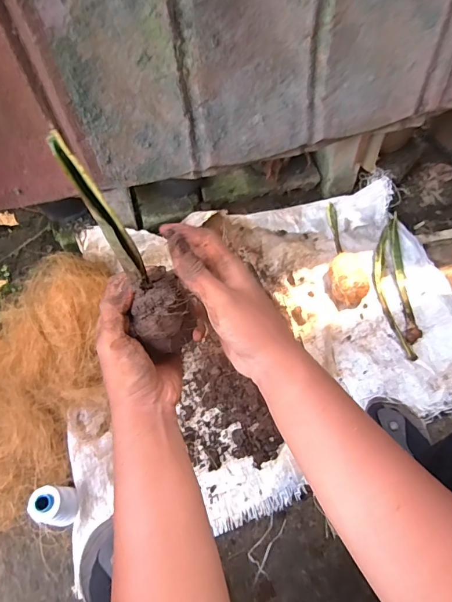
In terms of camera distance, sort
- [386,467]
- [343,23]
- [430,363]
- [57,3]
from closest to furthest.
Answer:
[386,467], [57,3], [343,23], [430,363]

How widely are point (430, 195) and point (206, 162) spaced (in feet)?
1.964

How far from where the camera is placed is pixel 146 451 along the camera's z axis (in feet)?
1.106

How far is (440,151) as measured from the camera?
3.341ft

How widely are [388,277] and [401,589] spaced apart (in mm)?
680

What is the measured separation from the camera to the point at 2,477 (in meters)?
0.643

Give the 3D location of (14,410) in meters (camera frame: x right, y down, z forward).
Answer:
(-0.349, 0.181, 0.658)

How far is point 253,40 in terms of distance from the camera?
0.573 meters

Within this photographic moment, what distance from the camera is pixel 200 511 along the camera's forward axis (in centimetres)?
34.1

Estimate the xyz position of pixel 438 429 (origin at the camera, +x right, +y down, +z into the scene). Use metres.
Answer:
(0.373, 0.227, 0.723)

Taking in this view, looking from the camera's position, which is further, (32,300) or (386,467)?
(32,300)

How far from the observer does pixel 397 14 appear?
59.5 cm

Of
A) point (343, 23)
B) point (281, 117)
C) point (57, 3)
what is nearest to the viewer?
point (57, 3)

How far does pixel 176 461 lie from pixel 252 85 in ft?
1.800

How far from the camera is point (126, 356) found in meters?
0.331

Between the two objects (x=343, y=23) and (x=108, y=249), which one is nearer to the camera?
(x=343, y=23)

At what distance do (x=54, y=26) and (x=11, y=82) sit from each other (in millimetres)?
100

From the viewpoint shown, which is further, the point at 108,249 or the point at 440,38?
the point at 108,249

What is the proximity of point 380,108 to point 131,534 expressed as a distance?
2.392ft

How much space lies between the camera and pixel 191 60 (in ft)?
1.844

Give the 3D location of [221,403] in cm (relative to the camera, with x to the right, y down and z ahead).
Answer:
(-0.9, 19.3, 75.5)

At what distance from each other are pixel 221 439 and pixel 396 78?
677 millimetres

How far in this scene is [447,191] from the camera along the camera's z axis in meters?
0.986
